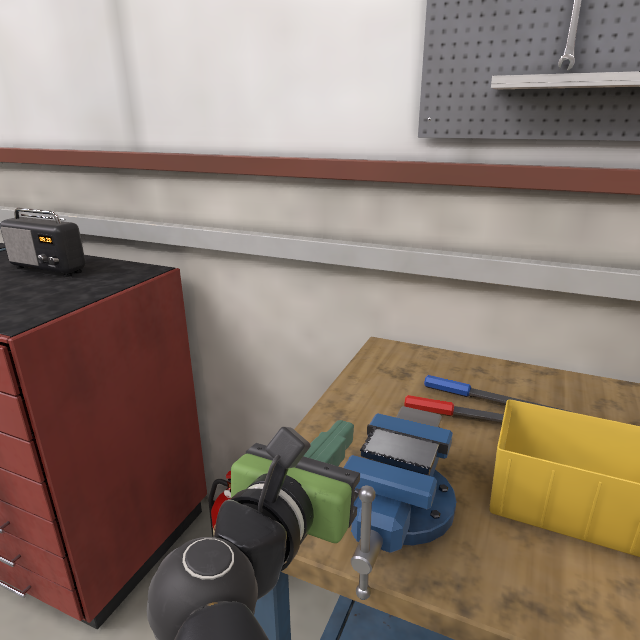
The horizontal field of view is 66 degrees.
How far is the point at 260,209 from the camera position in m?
1.441

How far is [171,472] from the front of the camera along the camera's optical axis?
1704mm

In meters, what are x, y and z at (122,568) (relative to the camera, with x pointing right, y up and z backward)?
(-0.616, -0.775, -1.548)

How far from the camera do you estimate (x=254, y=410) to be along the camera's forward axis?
5.719 ft

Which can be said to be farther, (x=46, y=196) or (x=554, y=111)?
(x=46, y=196)

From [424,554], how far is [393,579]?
6.4 centimetres

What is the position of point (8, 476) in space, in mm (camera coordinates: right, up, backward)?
(-816, -410, -1299)

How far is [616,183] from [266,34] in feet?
2.942

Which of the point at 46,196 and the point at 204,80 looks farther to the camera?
the point at 46,196

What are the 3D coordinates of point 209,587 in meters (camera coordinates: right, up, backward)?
(-0.069, -0.168, -0.311)

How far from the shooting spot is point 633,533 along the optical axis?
0.687 meters

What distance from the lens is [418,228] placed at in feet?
4.173

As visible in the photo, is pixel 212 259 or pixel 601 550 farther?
pixel 212 259

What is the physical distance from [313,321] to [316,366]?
153 mm

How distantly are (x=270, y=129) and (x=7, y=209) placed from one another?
113.6 cm

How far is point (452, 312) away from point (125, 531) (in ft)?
3.896

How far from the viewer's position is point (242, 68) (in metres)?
1.309

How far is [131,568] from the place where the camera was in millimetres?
1588

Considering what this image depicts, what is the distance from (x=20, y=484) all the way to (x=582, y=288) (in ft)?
4.822

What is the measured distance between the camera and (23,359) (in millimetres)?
1128

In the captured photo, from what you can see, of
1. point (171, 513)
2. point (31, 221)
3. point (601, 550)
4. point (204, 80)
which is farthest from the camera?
point (171, 513)

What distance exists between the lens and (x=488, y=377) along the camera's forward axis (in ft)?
3.830

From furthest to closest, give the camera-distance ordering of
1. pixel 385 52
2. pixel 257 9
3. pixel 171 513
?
pixel 171 513
pixel 257 9
pixel 385 52
